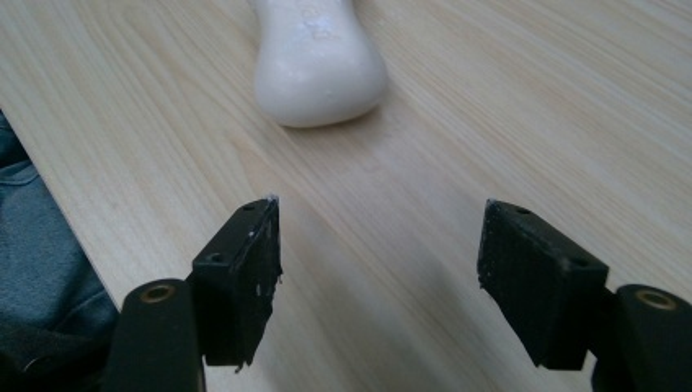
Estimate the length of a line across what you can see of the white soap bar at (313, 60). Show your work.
Physical size ≈ 4.6 cm
Edges: (256, 65), (380, 56)
Size in the image = √((380 − 256)² + (65 − 56)²) = 124 px
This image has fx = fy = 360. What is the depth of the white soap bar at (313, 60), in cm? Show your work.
Depth = focal length × physical size / size in the image = 360 × 4.6 / 124 = 13.4 cm
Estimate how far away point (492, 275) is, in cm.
9.2
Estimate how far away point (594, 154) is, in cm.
14.2
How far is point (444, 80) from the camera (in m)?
0.158
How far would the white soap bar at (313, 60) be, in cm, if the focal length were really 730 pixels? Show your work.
Depth = focal length × physical size / size in the image = 730 × 4.6 / 124 = 27.1 cm
